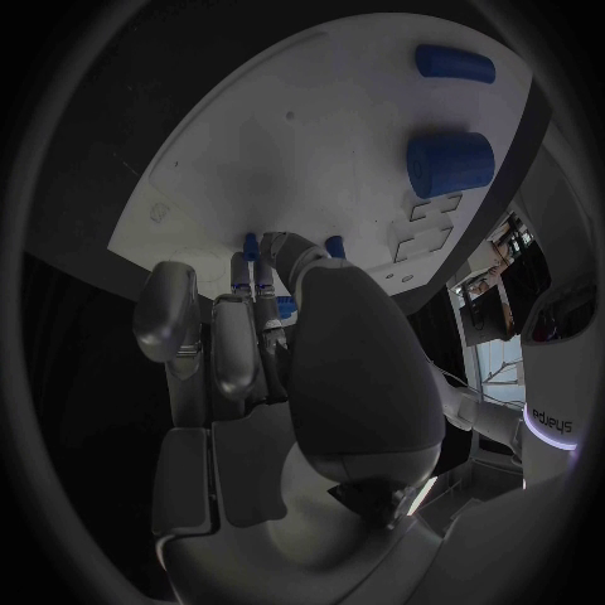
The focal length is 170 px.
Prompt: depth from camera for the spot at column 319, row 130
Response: About 2.6 inches

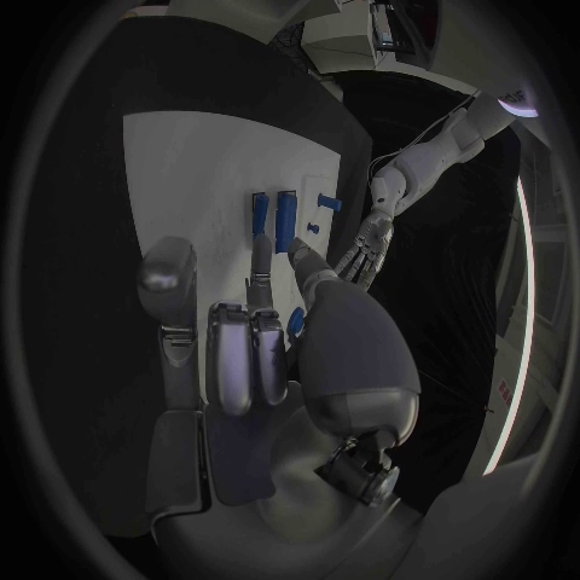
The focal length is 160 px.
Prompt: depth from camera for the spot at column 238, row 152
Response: About 5.6 inches

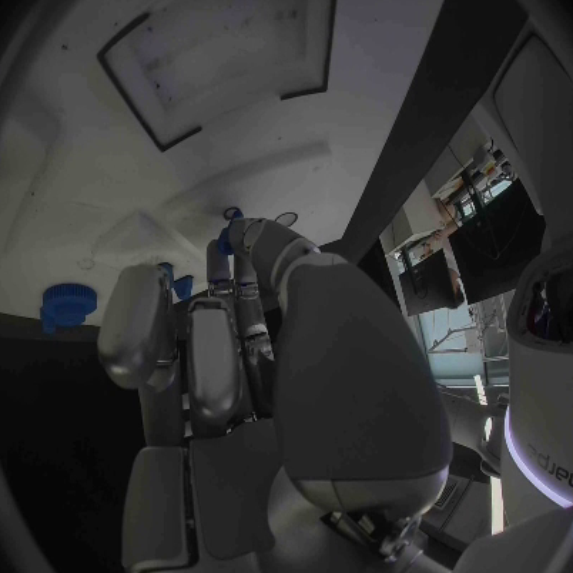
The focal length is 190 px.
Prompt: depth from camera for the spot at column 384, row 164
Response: About 5.7 inches

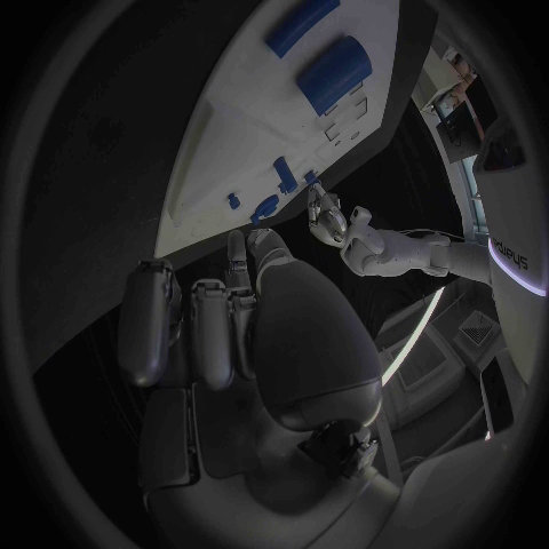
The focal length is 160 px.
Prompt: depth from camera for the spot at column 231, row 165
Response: About 5.2 inches

